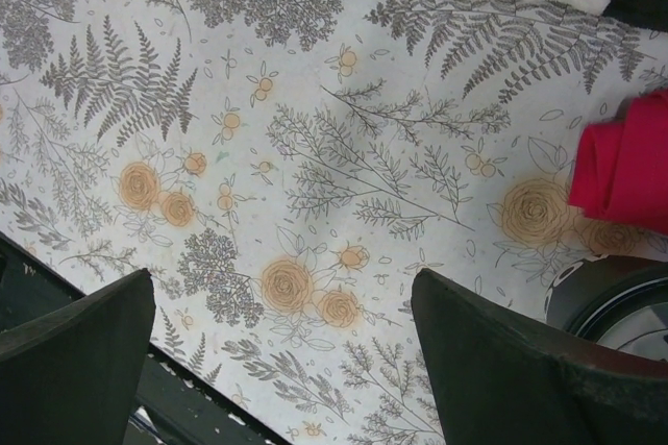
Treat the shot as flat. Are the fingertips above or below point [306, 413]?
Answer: above
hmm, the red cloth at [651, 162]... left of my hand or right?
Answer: right
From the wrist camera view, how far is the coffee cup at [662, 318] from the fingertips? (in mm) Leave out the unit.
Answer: 132
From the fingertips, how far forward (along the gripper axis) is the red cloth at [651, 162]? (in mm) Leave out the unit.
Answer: 85
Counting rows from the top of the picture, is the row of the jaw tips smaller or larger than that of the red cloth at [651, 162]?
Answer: larger
